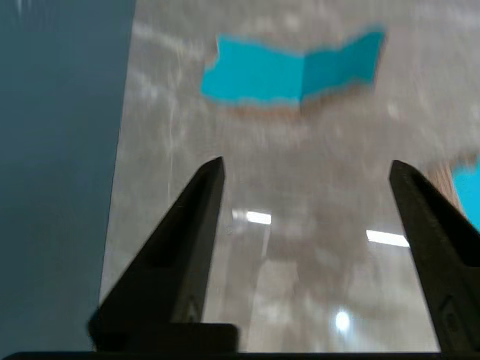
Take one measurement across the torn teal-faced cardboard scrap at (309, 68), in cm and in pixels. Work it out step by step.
Physical span ≈ 11.5 cm
Opposite edges: (204, 73), (376, 65)
Span in pixels = sqrt((376 - 204)^2 + (73 - 65)^2) = 172 px
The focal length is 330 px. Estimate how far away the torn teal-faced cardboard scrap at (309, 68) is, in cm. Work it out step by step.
Depth = focal length * physical span / span in pixels = 330 * 11.5 / 172 = 22.1 cm
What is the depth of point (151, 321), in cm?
6.4
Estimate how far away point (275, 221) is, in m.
0.210
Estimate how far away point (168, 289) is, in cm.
7.1
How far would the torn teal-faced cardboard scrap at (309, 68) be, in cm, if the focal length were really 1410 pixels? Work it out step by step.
Depth = focal length * physical span / span in pixels = 1410 * 11.5 / 172 = 94.3 cm
